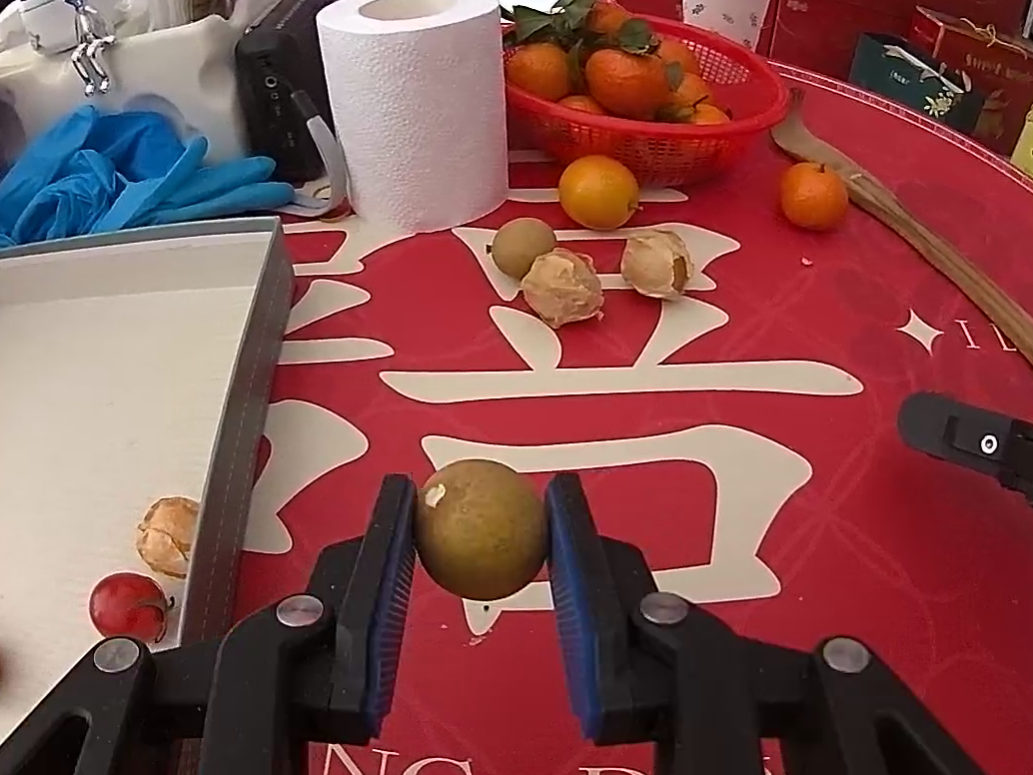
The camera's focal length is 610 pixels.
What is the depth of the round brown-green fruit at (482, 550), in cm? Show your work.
Real span ≈ 2.7 cm
Opposite edges: (482, 459), (482, 600)
Span in the image = 600 - 459 = 141 px
Depth = focal length × real span / span in the image = 610 × 2.7 / 141 = 11.7 cm
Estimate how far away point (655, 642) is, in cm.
7.3
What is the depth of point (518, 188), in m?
0.307
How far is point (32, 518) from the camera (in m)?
0.180
